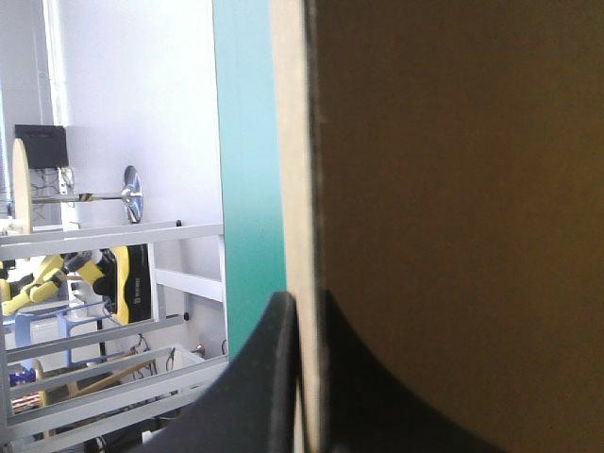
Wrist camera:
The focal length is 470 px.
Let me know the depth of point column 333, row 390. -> I'd say 7 centimetres.
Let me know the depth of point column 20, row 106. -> I'd say 460 centimetres.
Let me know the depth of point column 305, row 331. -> I'd say 10 centimetres.
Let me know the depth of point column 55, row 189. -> I'd say 482 centimetres.
